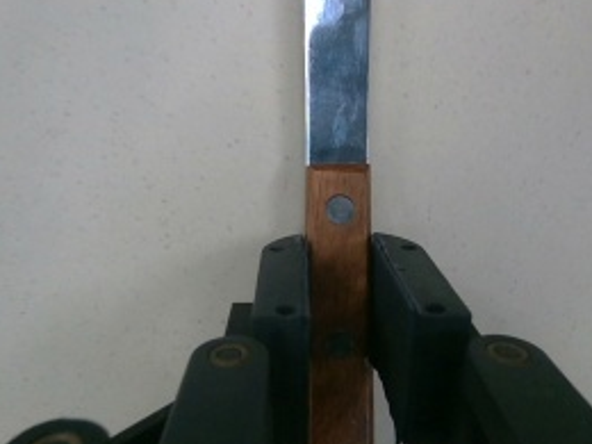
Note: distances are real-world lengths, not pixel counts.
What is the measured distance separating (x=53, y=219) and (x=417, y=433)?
89mm

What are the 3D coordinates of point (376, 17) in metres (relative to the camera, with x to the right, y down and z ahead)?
(0.019, -0.049, 0.120)

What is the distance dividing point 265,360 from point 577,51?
0.12m

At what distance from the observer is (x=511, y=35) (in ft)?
0.41

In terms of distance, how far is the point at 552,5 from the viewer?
0.13 meters

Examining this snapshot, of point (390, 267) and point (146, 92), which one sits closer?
point (390, 267)

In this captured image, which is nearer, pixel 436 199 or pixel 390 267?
pixel 390 267

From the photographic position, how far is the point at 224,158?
0.381 ft

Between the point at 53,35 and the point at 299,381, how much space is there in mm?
95

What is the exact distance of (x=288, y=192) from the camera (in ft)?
0.38

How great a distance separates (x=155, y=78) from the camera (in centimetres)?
11.5

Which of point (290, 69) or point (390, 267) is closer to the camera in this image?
point (390, 267)

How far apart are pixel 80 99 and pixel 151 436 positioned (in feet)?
0.27

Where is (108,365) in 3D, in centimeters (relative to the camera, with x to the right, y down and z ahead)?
(-4.3, 3.3, 11.2)

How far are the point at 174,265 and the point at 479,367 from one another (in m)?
0.07

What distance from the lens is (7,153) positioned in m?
0.11

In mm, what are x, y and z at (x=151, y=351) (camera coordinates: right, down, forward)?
(-33, 30, 113)

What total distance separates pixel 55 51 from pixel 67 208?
0.117 ft

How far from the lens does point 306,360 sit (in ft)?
0.23

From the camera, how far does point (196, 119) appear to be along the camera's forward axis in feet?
0.38

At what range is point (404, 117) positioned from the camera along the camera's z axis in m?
0.12
